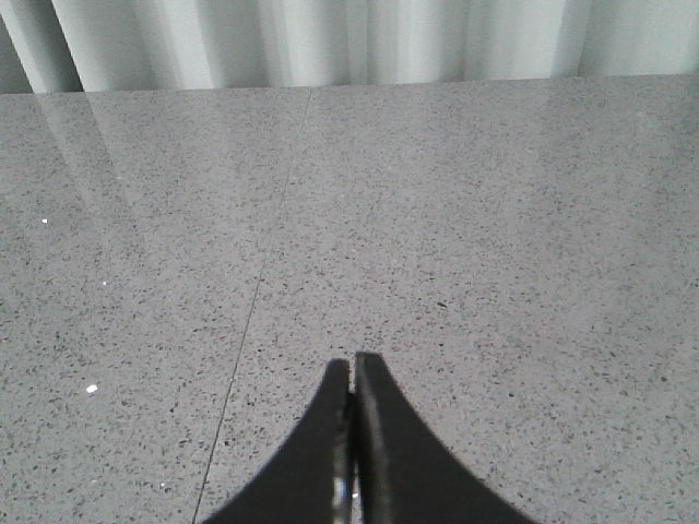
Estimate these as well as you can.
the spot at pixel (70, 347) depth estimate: 333 mm
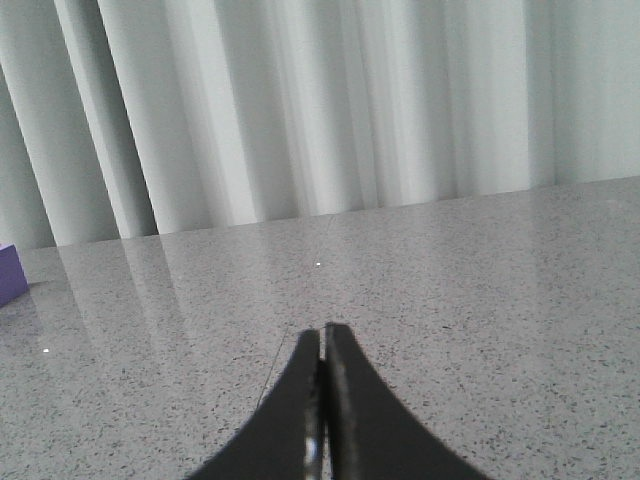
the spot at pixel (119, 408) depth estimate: 328 mm
